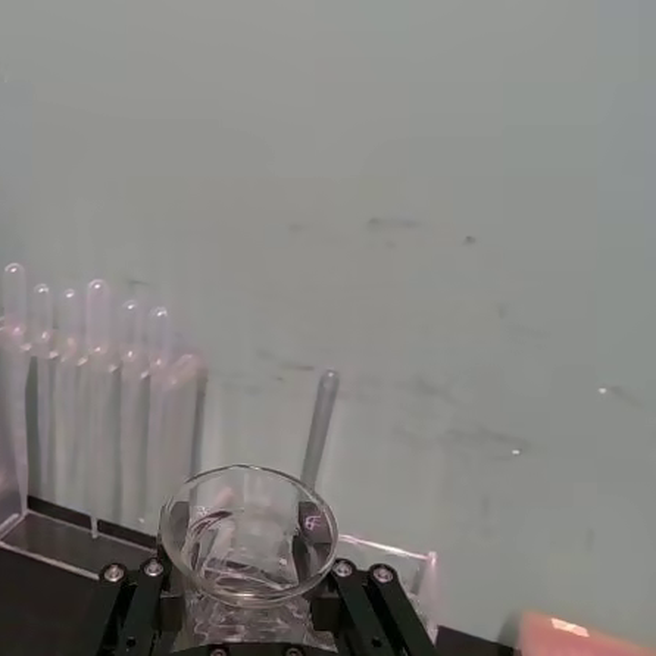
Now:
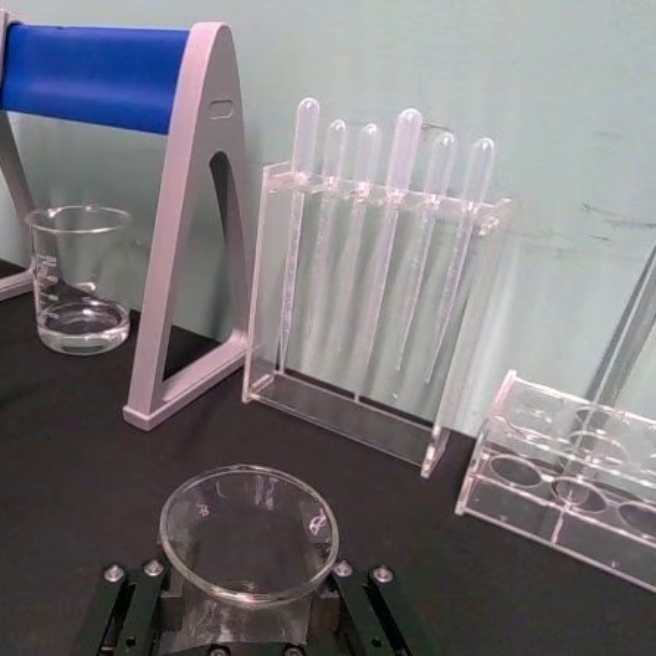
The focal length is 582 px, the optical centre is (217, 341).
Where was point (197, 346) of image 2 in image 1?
out of view
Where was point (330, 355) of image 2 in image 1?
[77, 487]
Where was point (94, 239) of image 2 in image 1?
out of view
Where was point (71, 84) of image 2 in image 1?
out of view
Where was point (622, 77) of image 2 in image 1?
[268, 251]
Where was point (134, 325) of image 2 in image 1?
out of view
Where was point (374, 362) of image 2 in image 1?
[117, 492]
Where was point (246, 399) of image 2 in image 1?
out of view
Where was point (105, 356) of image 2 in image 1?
out of view
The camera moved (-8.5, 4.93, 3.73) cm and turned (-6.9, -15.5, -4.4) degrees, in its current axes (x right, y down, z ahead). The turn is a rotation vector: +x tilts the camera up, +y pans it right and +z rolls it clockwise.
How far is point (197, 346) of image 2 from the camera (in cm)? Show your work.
In image 1: out of view, so can't triangulate
Depth ≈ 56.5 cm
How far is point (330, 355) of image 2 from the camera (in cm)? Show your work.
In image 1: (77, 487)
Lens distortion: small
Corrected for the turn = (77, 487) rotated by (6.9, 15.5, 4.4) degrees = (231, 406)
Disparity in x = 231 - 330 = -99 px
Pixels from centre = 231 - 217 = 14 px
Depth = (focal length * move right - pixels from centre * move ahead) / disparity = (582 * (-8.5) - 14 * 3.73) / (-99) = (-4947 - 52.22) / (-99) = -4999.22 / (-99) = 50.5 cm
